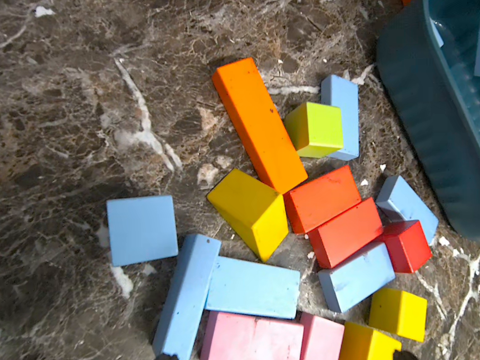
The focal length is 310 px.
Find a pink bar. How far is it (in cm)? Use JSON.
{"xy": [247, 344], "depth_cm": 17.8}
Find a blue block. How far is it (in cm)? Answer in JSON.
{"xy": [144, 240], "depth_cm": 14.8}
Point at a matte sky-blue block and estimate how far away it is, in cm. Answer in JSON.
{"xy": [249, 287], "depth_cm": 18.4}
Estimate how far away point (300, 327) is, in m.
0.20
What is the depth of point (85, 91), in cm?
17.2
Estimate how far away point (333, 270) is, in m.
0.22
